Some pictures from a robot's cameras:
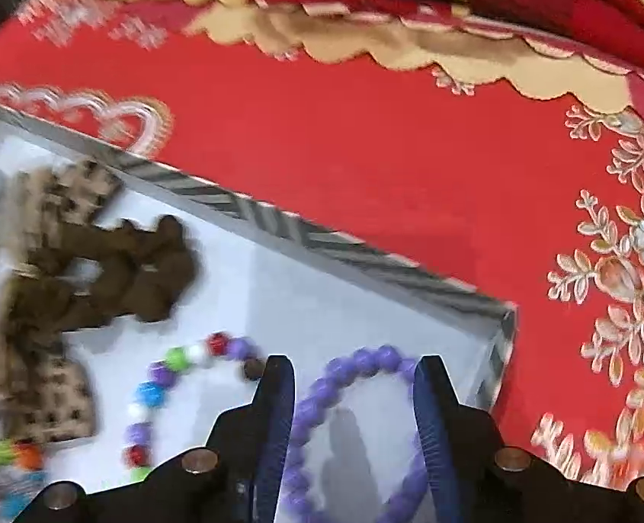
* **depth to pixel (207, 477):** 7.5 centimeters
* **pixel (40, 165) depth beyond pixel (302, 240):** 6.7 centimeters
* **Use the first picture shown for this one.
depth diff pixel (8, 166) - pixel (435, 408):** 14.7 centimeters
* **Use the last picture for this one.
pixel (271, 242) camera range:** 18.6 centimeters
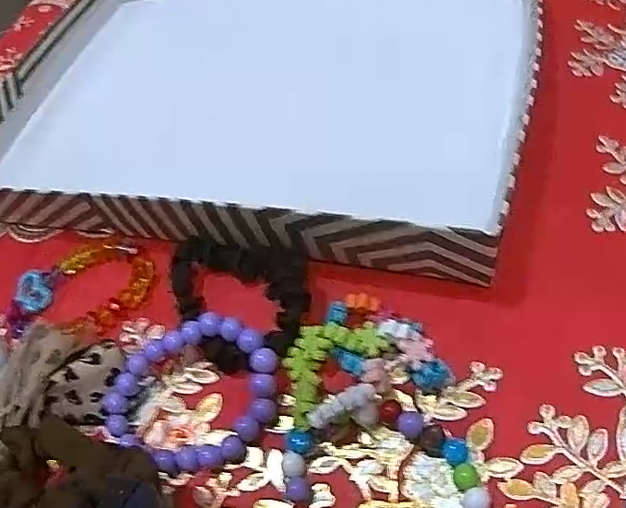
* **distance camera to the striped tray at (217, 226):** 23.0 centimeters
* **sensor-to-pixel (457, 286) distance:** 21.8 centimeters
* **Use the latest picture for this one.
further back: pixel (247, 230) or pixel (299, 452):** pixel (247, 230)
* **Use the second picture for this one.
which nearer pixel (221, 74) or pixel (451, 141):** pixel (451, 141)
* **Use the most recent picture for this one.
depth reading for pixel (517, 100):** 25.7 centimeters
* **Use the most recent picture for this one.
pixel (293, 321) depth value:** 21.0 centimeters
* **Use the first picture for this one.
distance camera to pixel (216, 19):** 27.6 centimeters
